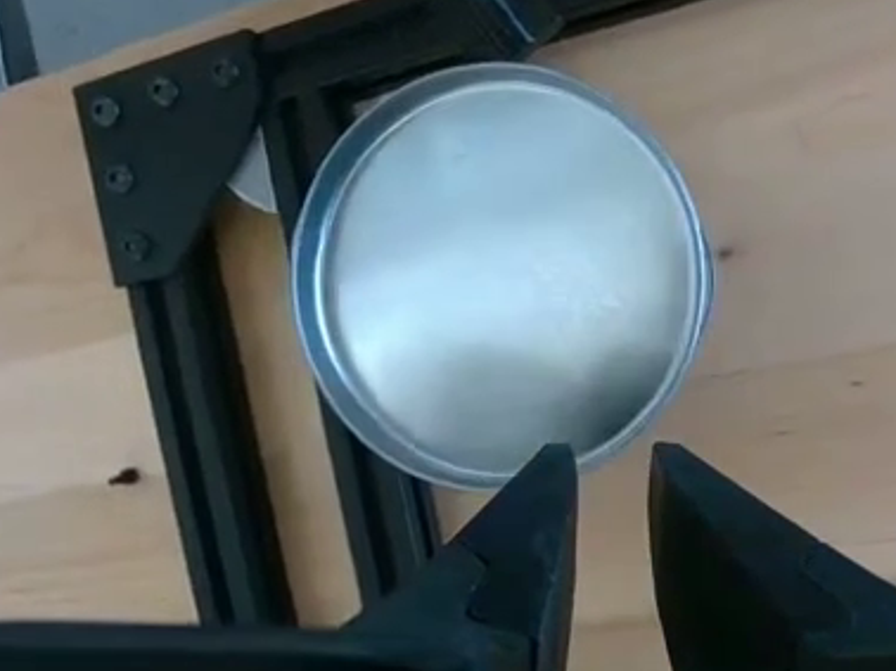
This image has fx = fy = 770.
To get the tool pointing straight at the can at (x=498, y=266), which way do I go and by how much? 0.6 in left and 1.0 in up
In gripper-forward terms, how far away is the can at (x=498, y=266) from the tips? 1.0 in
